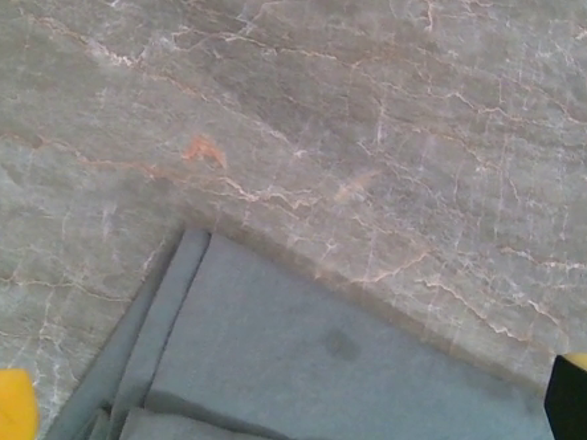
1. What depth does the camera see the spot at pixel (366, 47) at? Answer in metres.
0.257
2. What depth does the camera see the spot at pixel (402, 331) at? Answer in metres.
0.268
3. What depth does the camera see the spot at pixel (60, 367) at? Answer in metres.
0.223
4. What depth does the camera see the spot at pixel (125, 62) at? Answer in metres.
0.225
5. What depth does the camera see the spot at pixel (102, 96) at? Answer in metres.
0.223
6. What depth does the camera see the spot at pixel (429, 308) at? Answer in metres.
0.272
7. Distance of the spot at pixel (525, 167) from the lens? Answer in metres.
0.286
